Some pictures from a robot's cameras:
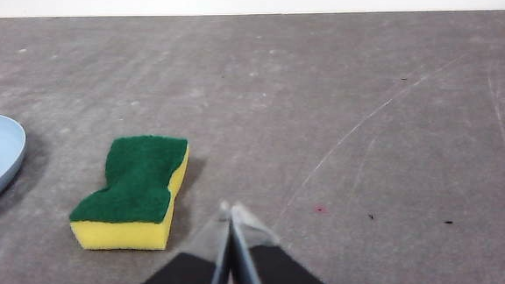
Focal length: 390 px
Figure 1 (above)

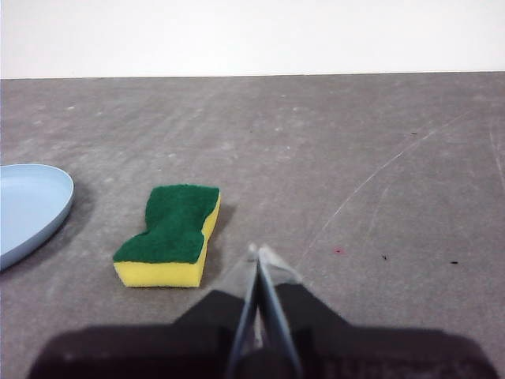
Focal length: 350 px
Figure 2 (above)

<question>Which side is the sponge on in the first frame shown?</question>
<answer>left</answer>
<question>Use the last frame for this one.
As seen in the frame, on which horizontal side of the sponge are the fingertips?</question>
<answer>right</answer>
